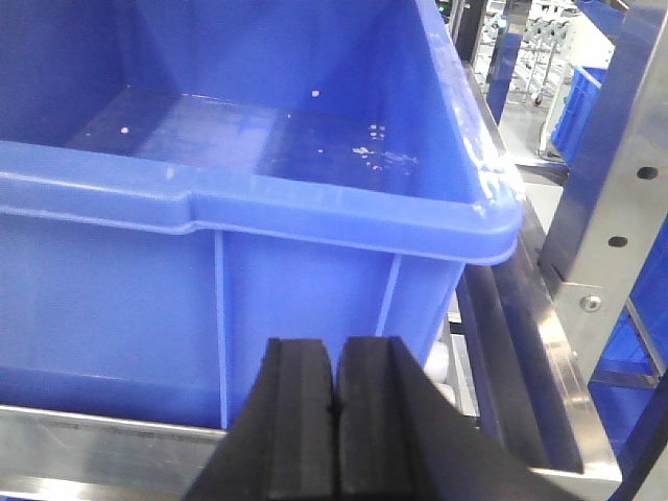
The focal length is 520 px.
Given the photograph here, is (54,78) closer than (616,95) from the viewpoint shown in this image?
No

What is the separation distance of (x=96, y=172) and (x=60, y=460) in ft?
0.664

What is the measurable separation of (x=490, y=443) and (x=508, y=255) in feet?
0.368

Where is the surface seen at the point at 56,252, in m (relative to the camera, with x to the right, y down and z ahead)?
(-0.112, 0.008, 0.209)

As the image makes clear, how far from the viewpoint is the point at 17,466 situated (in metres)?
0.289

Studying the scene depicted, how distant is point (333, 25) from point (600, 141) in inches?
13.58

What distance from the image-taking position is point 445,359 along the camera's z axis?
0.348m

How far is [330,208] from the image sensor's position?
0.175 metres

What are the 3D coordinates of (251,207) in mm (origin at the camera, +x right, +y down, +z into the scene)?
(-29, -8, 176)

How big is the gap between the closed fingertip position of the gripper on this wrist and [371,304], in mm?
96

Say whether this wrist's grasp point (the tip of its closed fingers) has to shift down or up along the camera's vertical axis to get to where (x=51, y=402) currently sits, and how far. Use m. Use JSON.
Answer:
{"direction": "down", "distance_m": 0.059}

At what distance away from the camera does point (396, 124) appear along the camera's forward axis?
1.650 ft

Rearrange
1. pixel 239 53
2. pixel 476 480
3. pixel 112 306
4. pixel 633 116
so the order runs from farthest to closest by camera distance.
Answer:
pixel 239 53 → pixel 633 116 → pixel 112 306 → pixel 476 480

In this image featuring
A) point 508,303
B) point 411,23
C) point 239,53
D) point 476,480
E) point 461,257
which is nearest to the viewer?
point 476,480

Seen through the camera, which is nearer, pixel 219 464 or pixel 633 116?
pixel 219 464

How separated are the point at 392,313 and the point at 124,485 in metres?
0.207

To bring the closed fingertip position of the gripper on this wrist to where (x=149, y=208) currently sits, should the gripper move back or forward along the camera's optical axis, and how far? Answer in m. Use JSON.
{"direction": "forward", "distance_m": 0.054}

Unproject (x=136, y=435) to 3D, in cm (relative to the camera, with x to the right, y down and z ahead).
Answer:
(-10.7, 11.0, 28.1)

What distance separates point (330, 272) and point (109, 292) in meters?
0.097

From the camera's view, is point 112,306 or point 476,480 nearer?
point 476,480

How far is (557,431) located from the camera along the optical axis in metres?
0.307

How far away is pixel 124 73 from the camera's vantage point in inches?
24.34

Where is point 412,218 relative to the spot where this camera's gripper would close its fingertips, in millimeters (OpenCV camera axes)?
(26, -35, 54)

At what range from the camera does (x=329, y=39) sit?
59.2cm

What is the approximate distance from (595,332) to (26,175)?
1.236 ft

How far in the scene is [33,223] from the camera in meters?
0.200

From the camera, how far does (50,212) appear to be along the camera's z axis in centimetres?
17.7
